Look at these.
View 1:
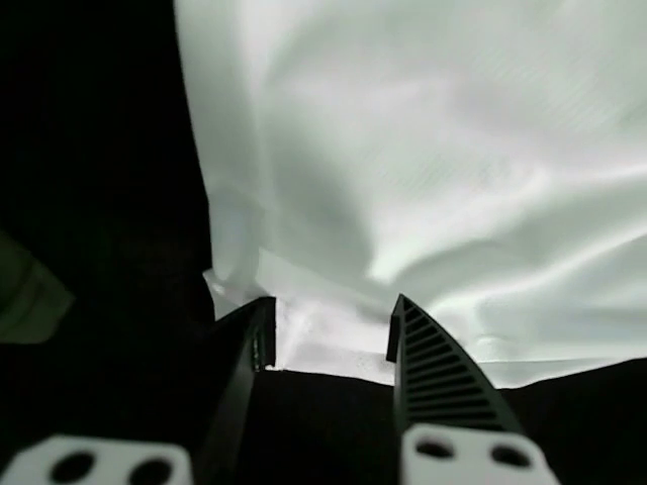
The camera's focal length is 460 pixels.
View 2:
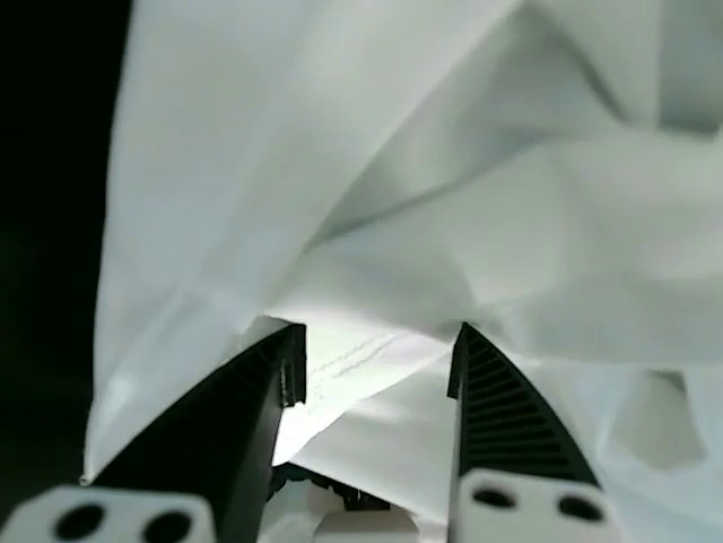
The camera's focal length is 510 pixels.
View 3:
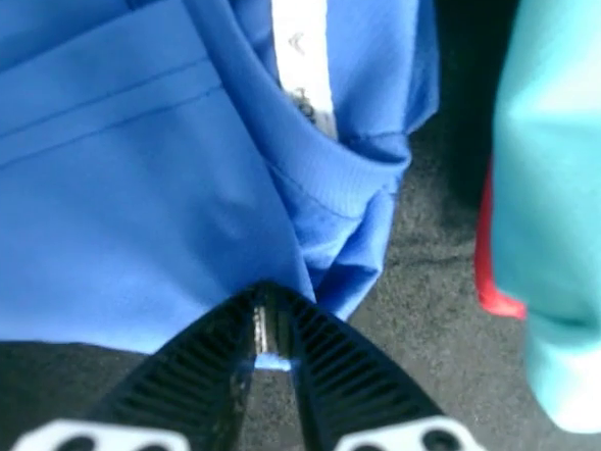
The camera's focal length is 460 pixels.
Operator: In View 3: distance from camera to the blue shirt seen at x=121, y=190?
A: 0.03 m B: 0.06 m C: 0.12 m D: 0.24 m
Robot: C
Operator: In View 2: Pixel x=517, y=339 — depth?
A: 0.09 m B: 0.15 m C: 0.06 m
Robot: B
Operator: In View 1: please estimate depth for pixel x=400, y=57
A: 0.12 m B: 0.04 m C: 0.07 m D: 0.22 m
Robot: A
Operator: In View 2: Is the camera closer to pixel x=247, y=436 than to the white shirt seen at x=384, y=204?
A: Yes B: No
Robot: A
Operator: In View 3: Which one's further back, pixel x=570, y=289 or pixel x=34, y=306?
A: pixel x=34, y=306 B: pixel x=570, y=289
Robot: A
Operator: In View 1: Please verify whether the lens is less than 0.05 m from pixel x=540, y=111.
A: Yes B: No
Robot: B
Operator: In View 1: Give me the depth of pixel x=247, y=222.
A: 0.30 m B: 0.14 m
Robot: B
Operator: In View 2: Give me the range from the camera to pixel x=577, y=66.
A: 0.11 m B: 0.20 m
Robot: A
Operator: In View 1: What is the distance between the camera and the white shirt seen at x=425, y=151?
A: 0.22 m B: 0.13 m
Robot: B
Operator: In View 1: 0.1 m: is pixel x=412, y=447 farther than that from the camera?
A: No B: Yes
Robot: A
